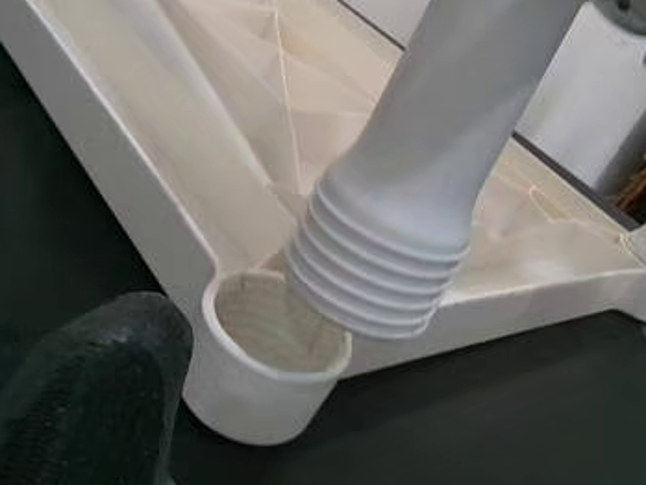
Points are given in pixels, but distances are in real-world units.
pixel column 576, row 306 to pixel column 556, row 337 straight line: 29 millimeters
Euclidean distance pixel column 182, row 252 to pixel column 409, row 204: 91 millimeters
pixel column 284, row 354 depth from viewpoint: 256 millimeters
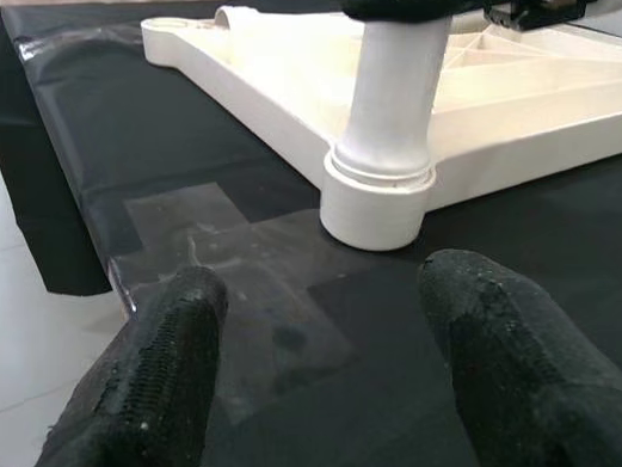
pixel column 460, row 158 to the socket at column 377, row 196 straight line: 64 millimeters
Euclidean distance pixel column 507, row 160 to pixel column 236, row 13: 267 millimeters
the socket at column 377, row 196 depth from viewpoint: 223 millimeters
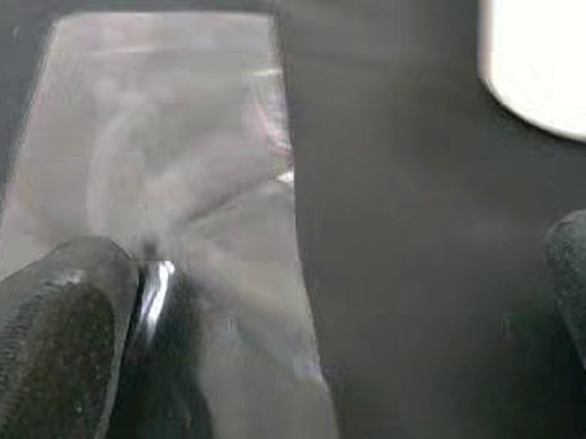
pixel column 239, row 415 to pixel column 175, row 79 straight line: 75 millimeters
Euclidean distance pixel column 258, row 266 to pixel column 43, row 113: 61 millimeters
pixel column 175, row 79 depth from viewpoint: 141 millimeters
